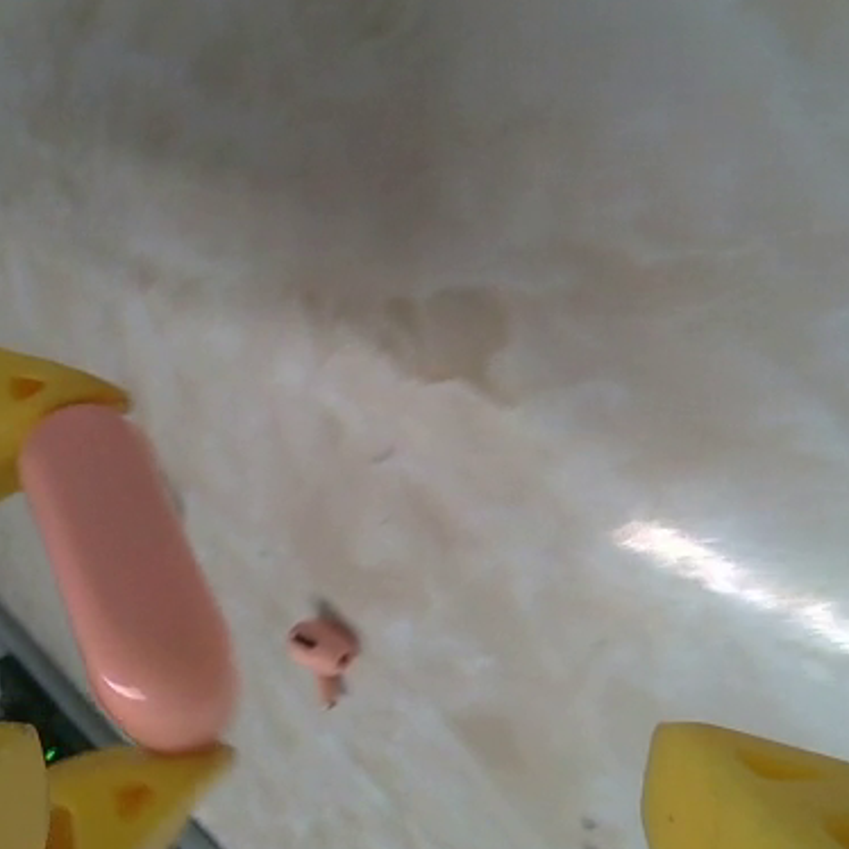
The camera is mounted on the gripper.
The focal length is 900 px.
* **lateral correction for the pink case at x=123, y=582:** left
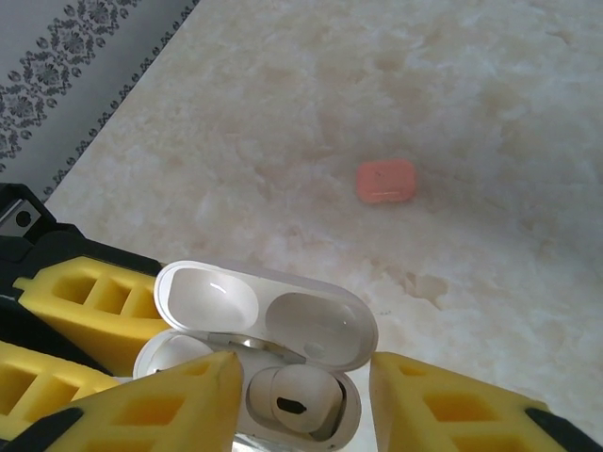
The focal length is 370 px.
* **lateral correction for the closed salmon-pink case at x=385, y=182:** right
